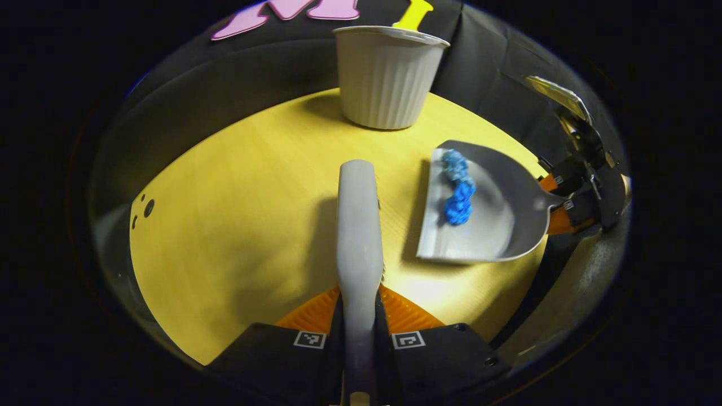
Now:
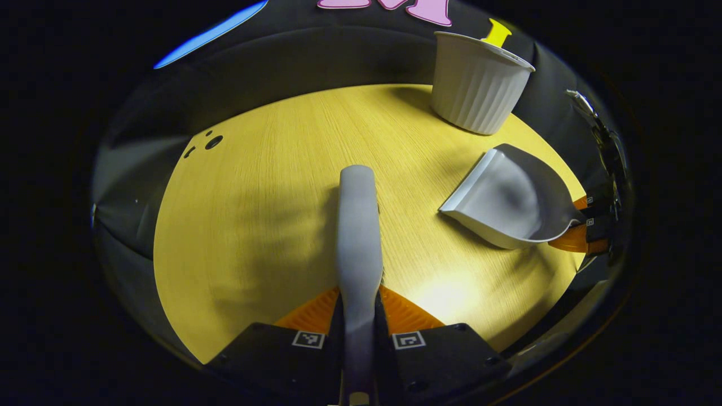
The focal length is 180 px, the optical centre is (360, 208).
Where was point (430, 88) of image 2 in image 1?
[338, 91]
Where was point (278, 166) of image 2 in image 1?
[207, 221]
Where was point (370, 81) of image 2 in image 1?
[277, 101]
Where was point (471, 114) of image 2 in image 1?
[382, 110]
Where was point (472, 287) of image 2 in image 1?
[420, 295]
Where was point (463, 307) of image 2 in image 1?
hidden
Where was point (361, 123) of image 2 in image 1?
[271, 153]
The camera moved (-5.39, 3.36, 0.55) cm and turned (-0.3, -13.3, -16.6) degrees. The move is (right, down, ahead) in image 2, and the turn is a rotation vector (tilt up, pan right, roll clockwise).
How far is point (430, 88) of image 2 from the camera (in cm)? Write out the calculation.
Same point in image 1: (338, 91)
Lens distortion: too large to triangulate
Depth by eye ≈ 40.4 cm
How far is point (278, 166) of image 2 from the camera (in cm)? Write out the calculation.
Same point in image 1: (207, 221)
Lens distortion: too large to triangulate
Depth by eye ≈ 23.9 cm
